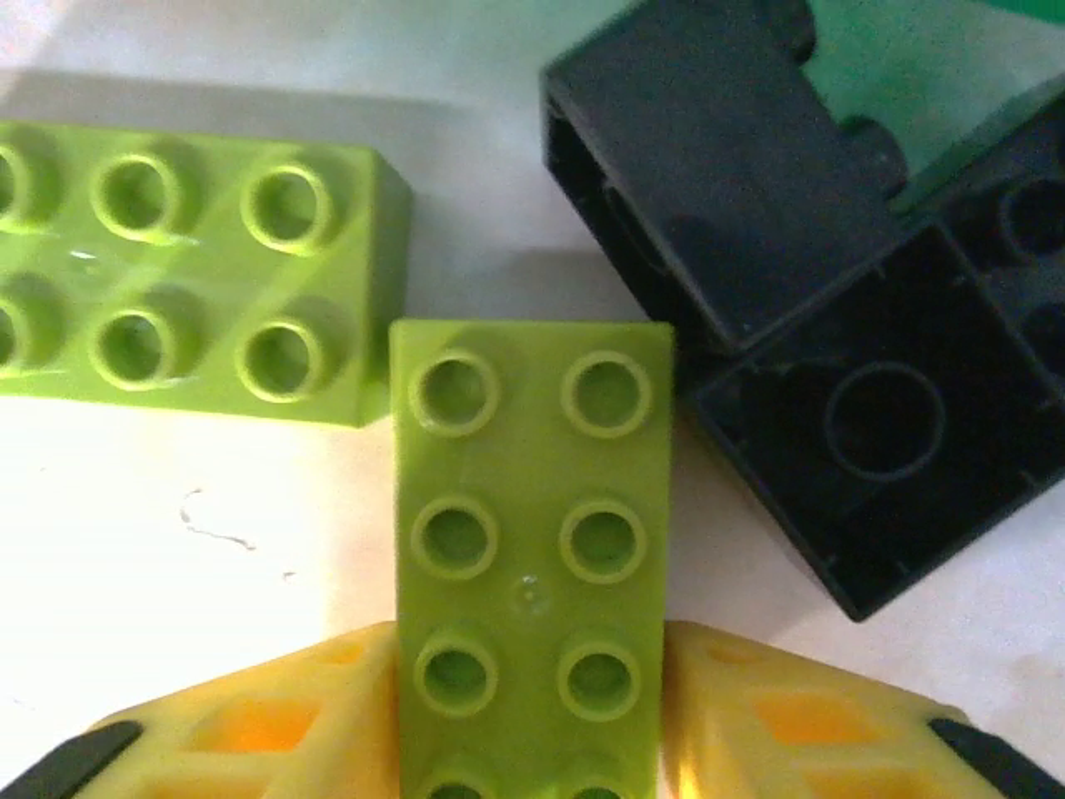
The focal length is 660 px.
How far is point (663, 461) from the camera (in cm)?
7.2
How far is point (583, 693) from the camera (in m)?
0.075
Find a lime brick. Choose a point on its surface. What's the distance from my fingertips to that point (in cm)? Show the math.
Where the fingertips would meet: pixel (537, 653), depth ≈ 9.3 cm
Lime brick: pixel (534, 425), depth ≈ 7.1 cm
Ahead = object depth − fingertip depth = 7.1 − 9.3 = -2.2 cm
Right of the fingertips ≈ 0.0 cm
Down from the fingertips ≈ -3.3 cm
Straight-line distance = √(ahead² + right² + down²) = √((-2.2)² + 0.0² + (-3.3)²) = 4.0 cm
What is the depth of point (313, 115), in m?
0.089
